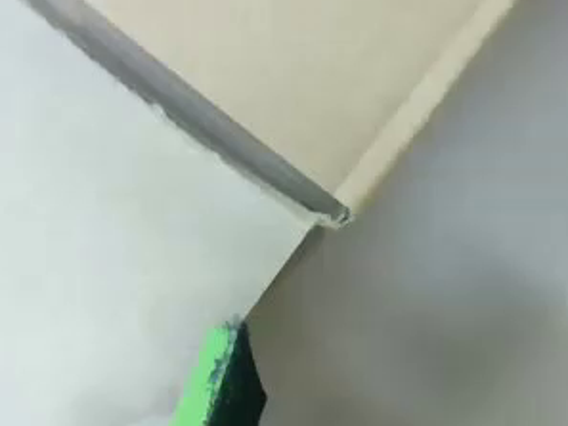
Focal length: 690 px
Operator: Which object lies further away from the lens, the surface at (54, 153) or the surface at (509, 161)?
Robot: the surface at (509, 161)
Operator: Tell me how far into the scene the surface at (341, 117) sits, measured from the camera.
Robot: 148 mm
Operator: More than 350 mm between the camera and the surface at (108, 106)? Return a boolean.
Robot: false
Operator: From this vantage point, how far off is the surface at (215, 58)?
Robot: 149 mm
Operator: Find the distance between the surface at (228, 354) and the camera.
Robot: 136 mm
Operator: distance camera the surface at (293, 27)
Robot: 148 mm
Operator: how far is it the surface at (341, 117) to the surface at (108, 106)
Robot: 52 mm
